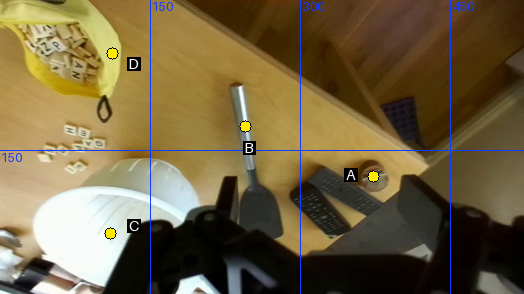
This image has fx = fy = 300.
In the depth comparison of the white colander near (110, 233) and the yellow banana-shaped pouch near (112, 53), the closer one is the yellow banana-shaped pouch.
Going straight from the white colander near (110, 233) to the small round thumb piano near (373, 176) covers 51.6 cm.
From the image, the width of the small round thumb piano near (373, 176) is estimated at 5.3 cm.
